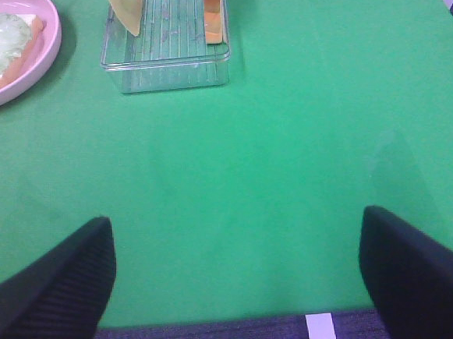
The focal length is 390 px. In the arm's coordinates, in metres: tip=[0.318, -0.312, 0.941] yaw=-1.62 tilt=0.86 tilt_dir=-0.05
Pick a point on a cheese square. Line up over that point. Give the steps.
Cheese square: at (122, 0)
Where the gripper would land: (224, 307)
Offset right in the picture ≈ -0.123 m
Offset up in the picture ≈ 0.341 m
Picture right, in the arm's axes = (cos(yaw), sin(yaw)) = (cos(-1.62), sin(-1.62)) = (-0.049, -0.999)
Picture up, in the arm's axes = (-sin(yaw), cos(yaw)) = (0.999, -0.049)
Move = offset right × picture right + offset up × picture up = -0.123 × (-0.049, -0.999) + 0.341 × (0.999, -0.049) = (0.347, 0.106) m
Goal = tip + move = (0.318, -0.312) + (0.347, 0.106) = (0.665, -0.206) m
Length of the move = √(0.347² + 0.106²) = 0.363 m
Lined up before moving (within 0.02 m)? 0.363 ≥ 0.02, so no
